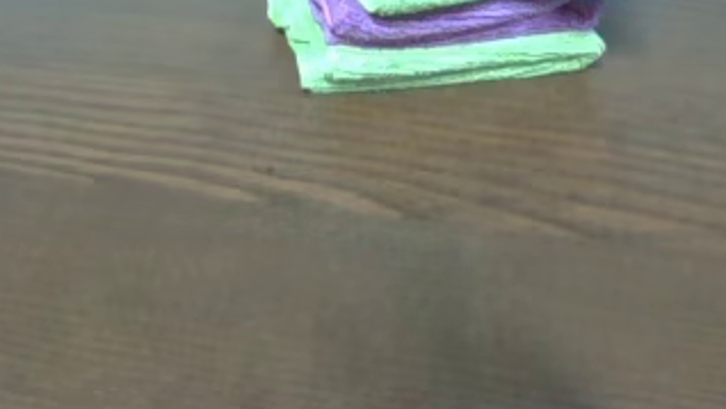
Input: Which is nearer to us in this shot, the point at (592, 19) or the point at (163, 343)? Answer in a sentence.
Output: That's the point at (163, 343).
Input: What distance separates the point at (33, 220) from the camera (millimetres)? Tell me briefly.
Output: Estimated at 316 mm.
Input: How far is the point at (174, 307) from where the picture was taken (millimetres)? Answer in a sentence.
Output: The depth is 282 mm.
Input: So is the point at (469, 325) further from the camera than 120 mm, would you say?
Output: Yes
